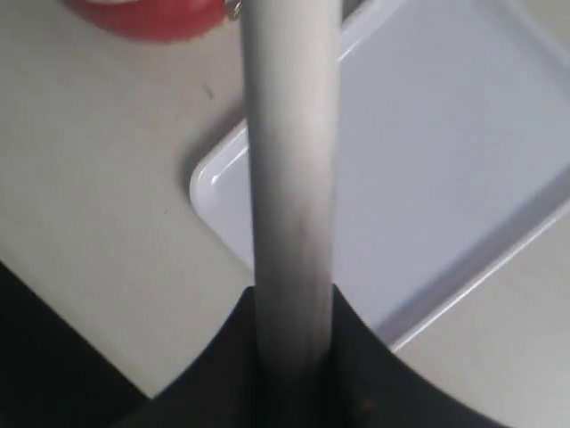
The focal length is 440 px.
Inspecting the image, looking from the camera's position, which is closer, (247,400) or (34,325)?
(247,400)

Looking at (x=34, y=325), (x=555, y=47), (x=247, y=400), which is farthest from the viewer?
(x=34, y=325)

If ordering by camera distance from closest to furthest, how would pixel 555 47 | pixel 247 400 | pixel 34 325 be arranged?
pixel 247 400, pixel 555 47, pixel 34 325

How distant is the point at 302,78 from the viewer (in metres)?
0.063

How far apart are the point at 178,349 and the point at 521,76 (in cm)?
32.2

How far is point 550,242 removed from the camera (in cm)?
31.3

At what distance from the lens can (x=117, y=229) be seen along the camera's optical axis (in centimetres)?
33.9

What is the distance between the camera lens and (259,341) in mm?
88

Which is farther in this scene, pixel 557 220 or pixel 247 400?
pixel 557 220

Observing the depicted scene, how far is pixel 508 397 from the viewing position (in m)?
0.326

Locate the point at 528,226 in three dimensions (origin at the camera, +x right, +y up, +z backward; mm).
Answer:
(172, -21, -312)

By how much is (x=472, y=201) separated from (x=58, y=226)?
312 millimetres

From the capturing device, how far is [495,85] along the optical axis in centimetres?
31.1

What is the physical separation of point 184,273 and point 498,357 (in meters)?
0.240

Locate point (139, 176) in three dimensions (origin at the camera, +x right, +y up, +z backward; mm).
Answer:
(-109, 15, -334)

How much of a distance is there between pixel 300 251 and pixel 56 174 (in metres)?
0.321

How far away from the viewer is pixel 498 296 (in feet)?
1.047

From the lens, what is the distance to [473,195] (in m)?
0.316

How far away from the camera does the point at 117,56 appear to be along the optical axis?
1.076 feet

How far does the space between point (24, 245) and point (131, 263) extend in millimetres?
87

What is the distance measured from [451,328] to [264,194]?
298 mm

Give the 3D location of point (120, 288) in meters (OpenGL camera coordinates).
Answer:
(-0.126, -0.071, -0.343)

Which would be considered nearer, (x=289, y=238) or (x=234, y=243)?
(x=289, y=238)
